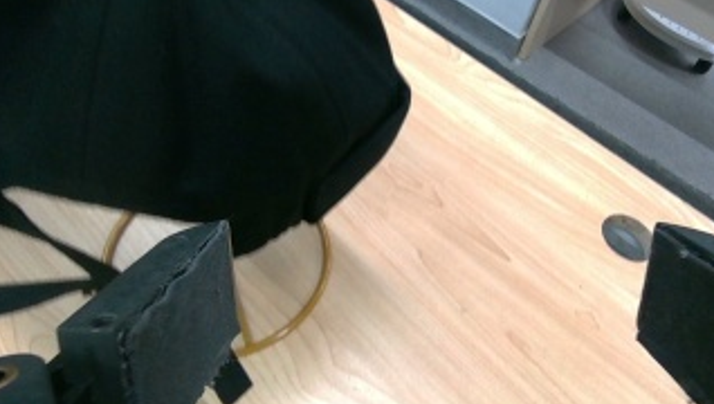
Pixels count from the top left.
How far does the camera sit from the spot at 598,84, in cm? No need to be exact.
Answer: 154 cm.
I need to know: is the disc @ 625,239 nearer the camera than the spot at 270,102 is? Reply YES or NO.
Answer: NO.
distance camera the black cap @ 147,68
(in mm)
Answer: 159 mm.
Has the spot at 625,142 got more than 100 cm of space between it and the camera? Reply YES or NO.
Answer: YES.
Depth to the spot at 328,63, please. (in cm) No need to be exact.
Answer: 19 cm.
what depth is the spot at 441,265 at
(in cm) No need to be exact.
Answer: 38 cm.
